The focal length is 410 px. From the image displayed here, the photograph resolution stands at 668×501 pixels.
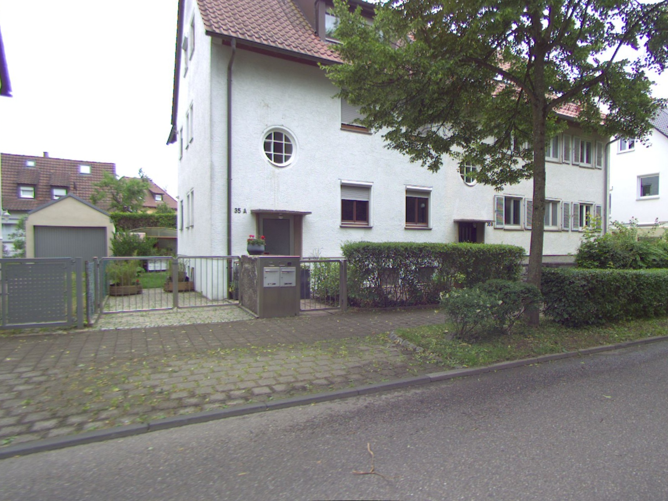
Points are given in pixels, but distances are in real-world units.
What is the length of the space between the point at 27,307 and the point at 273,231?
6117 millimetres

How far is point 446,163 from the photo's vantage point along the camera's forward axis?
14.5 meters

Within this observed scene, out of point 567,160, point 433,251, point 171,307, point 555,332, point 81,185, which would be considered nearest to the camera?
point 555,332

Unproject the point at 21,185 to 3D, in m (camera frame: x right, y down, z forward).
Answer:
(-23.62, -4.72, 32.73)

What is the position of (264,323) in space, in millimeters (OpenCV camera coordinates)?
(-1297, 1316, 7815)

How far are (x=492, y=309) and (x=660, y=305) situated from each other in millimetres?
6399

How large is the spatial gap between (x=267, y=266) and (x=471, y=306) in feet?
14.1

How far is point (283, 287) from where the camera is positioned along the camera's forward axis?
869 cm

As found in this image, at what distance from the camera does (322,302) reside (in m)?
10.3

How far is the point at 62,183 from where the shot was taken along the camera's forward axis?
33820mm

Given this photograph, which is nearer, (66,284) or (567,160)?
(66,284)

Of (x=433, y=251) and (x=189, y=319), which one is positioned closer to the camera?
(x=189, y=319)

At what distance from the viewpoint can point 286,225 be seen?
12.1m

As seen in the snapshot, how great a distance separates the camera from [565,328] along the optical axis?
23.2ft

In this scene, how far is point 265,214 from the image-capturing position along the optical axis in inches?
465

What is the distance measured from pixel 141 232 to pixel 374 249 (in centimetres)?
1459

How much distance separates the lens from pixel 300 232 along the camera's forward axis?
39.4 feet

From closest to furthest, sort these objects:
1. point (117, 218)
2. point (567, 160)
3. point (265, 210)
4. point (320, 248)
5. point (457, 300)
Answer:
point (457, 300)
point (265, 210)
point (320, 248)
point (567, 160)
point (117, 218)

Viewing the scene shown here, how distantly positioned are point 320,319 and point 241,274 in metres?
2.43

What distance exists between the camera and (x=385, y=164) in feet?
43.5

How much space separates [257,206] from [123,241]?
1141 cm

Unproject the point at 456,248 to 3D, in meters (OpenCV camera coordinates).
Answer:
(3.27, -0.05, 10.76)
